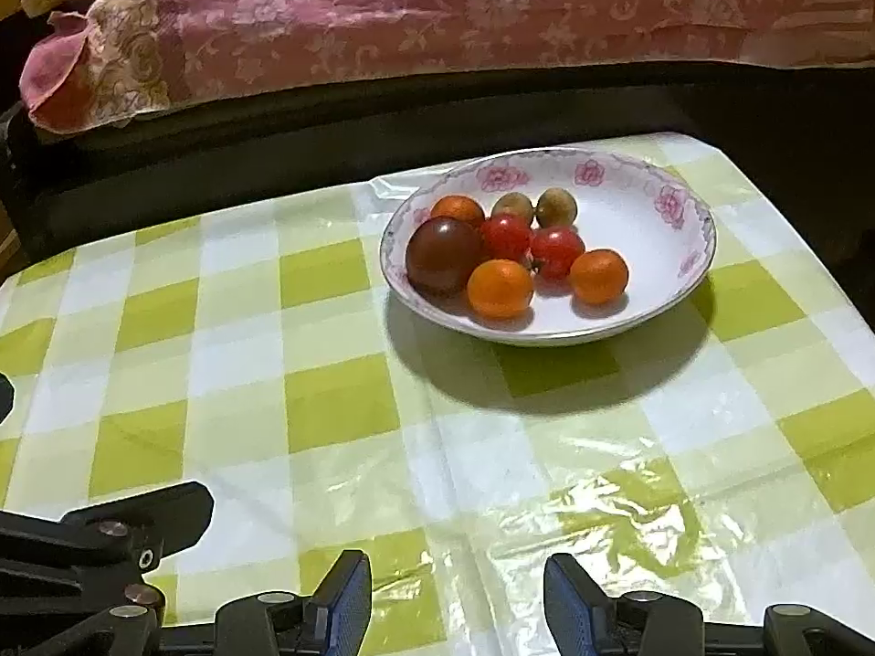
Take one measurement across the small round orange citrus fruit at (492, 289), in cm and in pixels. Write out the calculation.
Actual size ≈ 3.3 cm
Edges: (467, 289), (532, 289)
Size in the image = 532 - 467 = 65 px
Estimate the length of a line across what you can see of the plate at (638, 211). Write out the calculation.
Actual size ≈ 18.1 cm
Edges: (381, 245), (715, 245)
Size in the image = 715 - 381 = 334 px
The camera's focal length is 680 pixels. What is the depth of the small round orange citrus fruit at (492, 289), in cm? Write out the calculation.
Depth = focal length × actual size / size in the image = 680 × 3.3 / 65 = 34.5 cm
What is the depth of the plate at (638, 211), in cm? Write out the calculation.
Depth = focal length × actual size / size in the image = 680 × 18.1 / 334 = 36.9 cm
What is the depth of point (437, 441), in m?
0.310
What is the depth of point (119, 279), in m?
0.428
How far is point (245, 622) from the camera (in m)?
0.087
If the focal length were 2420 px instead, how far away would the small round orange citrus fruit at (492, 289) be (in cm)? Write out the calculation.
Depth = focal length × actual size / size in the image = 2420 × 3.3 / 65 = 122.9 cm
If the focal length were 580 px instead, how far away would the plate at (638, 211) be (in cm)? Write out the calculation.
Depth = focal length × actual size / size in the image = 580 × 18.1 / 334 = 31.4 cm
